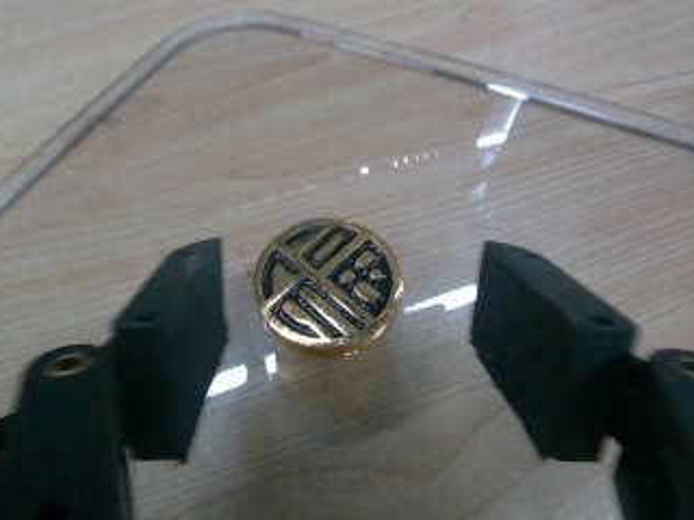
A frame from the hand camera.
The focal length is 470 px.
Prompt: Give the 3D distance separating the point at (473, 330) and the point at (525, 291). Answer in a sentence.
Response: The estimated distance from the point at (525, 291) to the point at (473, 330) is 3.0 cm.

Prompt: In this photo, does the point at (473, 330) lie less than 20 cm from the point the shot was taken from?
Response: Yes.

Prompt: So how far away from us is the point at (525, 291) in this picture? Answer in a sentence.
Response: The camera is separated from the point at (525, 291) by 8.6 cm.

